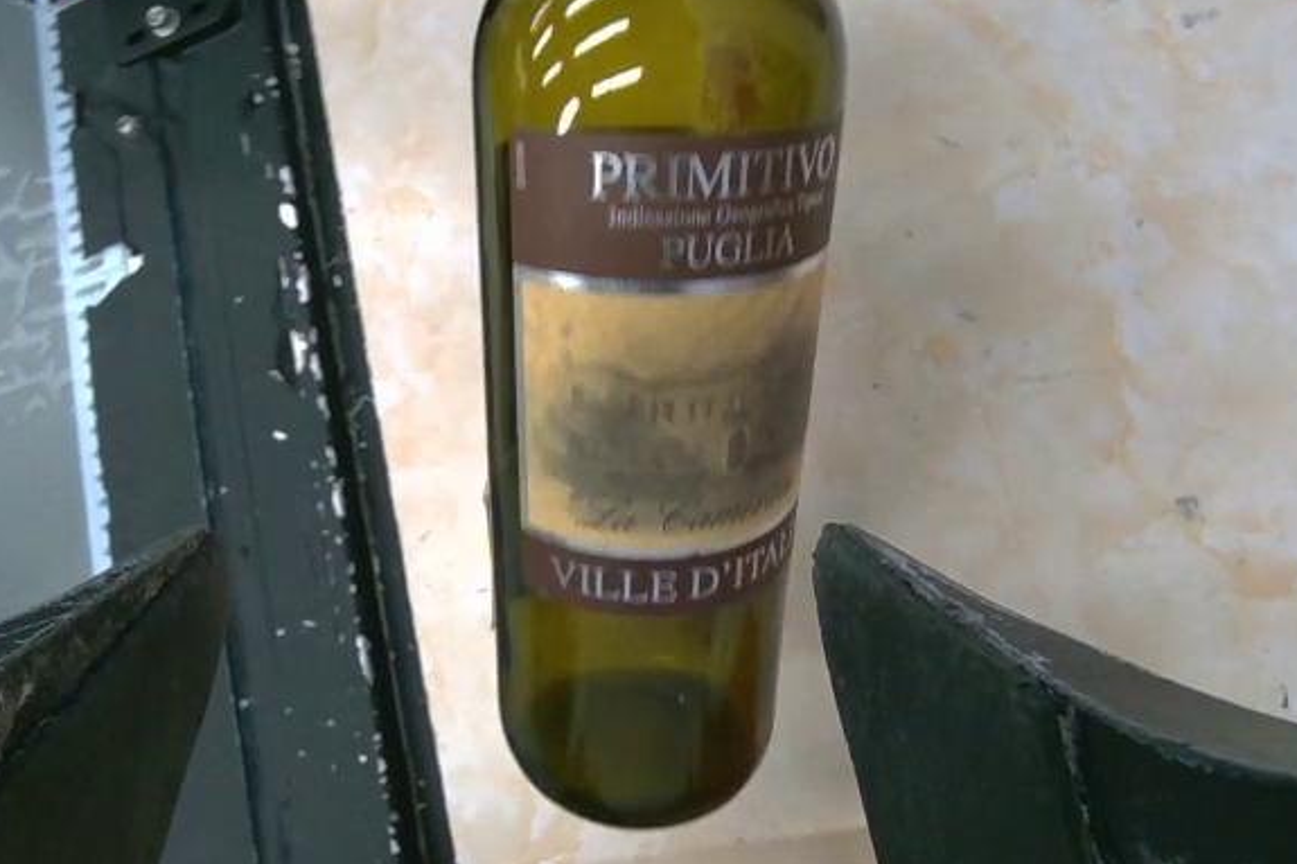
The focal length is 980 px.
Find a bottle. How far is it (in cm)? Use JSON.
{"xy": [657, 41], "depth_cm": 16.9}
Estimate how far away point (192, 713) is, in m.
0.131
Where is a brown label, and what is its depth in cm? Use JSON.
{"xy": [664, 280], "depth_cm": 17.9}
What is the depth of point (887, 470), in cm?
32.2
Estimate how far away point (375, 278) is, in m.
0.402
